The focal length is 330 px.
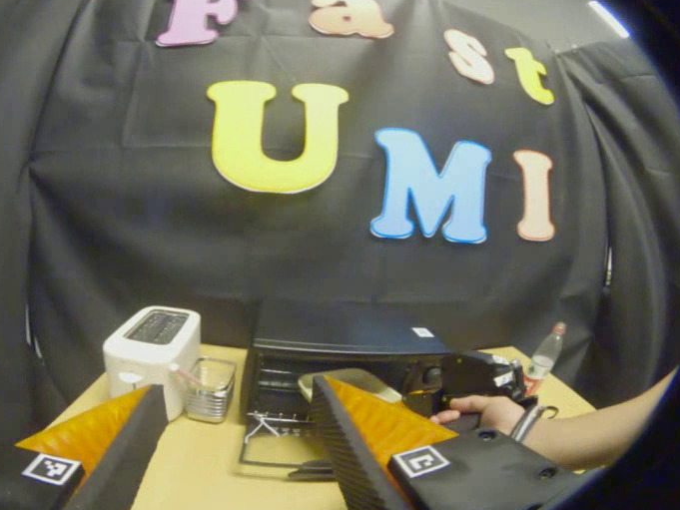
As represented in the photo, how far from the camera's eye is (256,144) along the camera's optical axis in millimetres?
712

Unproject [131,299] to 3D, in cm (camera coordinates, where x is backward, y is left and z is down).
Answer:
(-72.1, 55.5, 14.8)

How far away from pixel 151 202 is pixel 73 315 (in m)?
0.435

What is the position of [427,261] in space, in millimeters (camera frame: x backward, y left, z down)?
(-861, -246, 22)

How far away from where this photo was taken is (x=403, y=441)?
3.68 inches

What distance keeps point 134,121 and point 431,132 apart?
80.1cm

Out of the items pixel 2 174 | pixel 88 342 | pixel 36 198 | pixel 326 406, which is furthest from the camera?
pixel 88 342

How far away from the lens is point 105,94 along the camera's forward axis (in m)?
0.585

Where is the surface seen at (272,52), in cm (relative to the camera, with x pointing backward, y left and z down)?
(-67.8, 12.7, -60.9)

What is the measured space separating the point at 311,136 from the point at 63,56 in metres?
0.801

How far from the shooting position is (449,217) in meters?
0.851

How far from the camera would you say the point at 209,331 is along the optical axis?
787 millimetres

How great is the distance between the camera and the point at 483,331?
0.957m

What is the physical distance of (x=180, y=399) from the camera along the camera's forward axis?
0.455m

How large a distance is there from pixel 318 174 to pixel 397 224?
25.0cm

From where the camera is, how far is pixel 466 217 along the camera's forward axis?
859 mm

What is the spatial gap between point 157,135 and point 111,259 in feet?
1.318

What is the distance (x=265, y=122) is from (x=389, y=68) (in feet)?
1.327

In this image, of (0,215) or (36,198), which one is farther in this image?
(36,198)

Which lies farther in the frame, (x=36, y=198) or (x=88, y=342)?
(x=88, y=342)

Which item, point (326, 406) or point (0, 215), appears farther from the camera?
point (0, 215)

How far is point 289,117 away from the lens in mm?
725

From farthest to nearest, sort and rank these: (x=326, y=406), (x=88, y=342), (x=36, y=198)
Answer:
1. (x=88, y=342)
2. (x=36, y=198)
3. (x=326, y=406)
